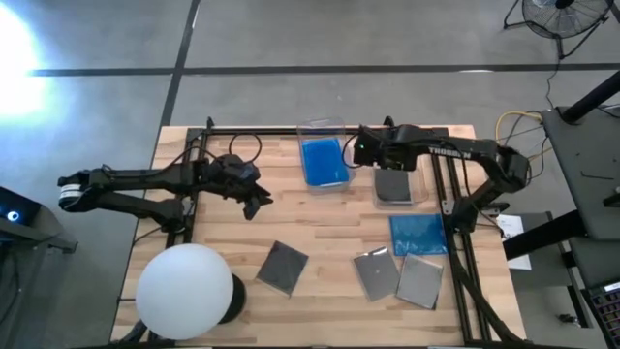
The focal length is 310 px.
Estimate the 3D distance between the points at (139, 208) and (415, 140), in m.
0.735
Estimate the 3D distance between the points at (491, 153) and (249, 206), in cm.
57.6
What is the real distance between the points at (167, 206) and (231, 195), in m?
0.214
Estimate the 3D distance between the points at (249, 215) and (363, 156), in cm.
37.2
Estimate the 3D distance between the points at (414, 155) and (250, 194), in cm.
43.6
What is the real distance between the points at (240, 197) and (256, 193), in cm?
4.3
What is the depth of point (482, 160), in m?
0.666
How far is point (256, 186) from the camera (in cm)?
89.7
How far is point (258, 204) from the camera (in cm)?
79.5
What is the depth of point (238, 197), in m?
0.838
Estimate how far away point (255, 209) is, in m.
0.797
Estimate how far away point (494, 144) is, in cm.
66.6
